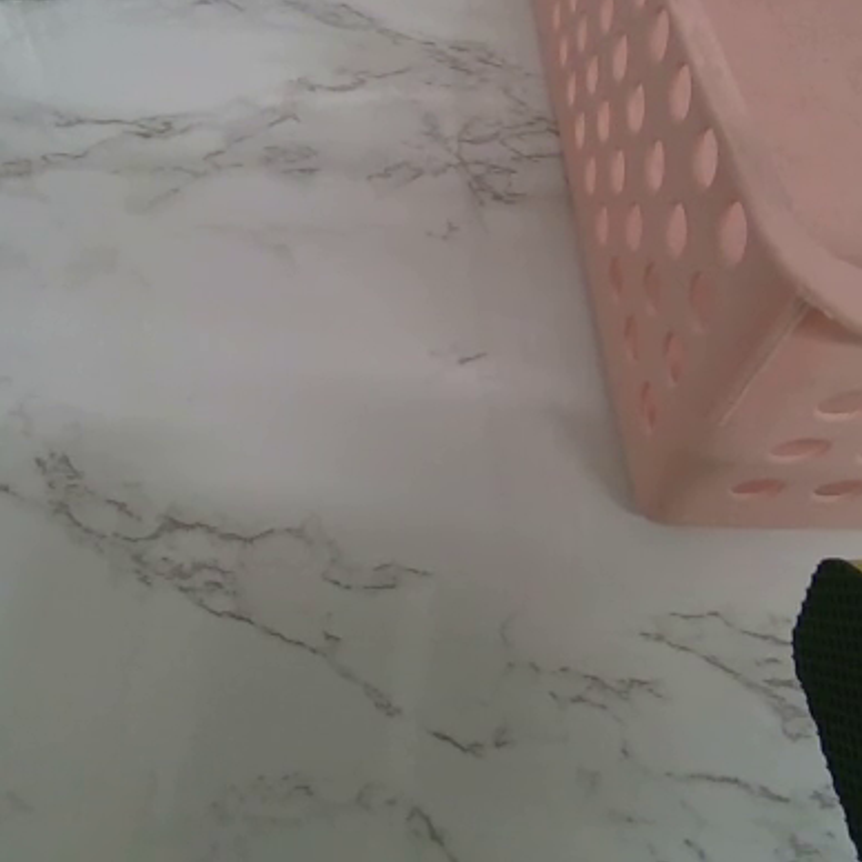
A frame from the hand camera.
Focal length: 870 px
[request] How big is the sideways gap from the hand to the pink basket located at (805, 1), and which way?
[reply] Right: 13.1 cm.
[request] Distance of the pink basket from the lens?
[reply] 26.5 cm.
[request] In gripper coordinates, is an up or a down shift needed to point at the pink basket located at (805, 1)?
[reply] Up.
